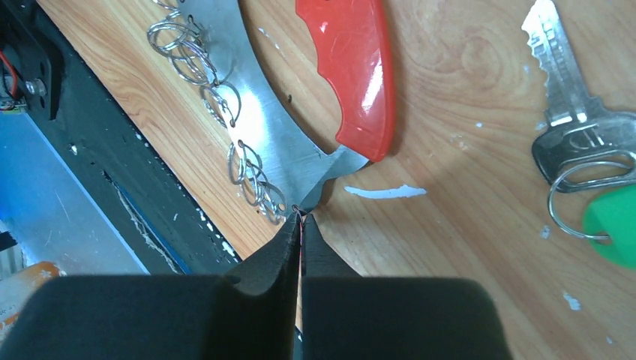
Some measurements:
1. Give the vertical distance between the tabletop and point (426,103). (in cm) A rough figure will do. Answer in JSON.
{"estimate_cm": 0}
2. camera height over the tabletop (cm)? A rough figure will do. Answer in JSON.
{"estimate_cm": 11}
